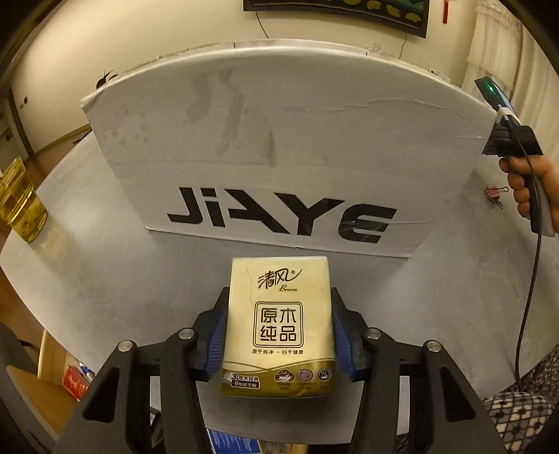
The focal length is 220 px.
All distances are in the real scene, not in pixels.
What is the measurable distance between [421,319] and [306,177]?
4.74 inches

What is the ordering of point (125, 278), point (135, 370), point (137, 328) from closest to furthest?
1. point (135, 370)
2. point (137, 328)
3. point (125, 278)

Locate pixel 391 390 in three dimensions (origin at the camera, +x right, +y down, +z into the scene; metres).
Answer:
(0.034, 0.047, 0.046)

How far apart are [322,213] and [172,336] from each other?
0.098 meters

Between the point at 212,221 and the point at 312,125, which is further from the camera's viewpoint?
the point at 212,221

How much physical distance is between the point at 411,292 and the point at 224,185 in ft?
0.463

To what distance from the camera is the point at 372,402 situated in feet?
0.142

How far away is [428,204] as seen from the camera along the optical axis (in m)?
0.100

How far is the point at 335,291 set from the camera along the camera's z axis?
110 millimetres

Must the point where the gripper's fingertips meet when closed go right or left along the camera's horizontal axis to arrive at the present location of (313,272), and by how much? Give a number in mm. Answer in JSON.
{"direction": "right", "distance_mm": 18}

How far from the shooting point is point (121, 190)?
19.4 centimetres

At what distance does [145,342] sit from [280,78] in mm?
159

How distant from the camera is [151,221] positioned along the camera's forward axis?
0.489 ft

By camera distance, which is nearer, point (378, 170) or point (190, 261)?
point (378, 170)

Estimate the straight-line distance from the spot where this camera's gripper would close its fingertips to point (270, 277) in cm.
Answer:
2.6

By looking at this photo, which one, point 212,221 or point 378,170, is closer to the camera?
point 378,170

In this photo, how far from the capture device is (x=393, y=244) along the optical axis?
0.437 ft

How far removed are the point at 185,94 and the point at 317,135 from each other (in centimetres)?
6.0

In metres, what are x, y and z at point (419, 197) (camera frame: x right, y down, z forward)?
(0.076, -0.021, 0.098)

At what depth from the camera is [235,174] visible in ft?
0.344

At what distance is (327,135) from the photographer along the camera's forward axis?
0.081m

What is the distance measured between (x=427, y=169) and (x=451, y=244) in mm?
116

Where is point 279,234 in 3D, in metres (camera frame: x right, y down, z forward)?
(0.000, -0.001, 0.141)

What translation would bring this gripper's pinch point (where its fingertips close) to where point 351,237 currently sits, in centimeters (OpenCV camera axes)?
(4.7, -3.4, 0.3)

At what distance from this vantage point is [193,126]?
83 millimetres

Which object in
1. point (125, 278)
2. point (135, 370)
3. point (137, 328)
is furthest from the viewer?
point (125, 278)

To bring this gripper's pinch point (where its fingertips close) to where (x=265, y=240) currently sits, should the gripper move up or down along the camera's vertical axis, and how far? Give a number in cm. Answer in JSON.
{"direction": "up", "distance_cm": 3.3}
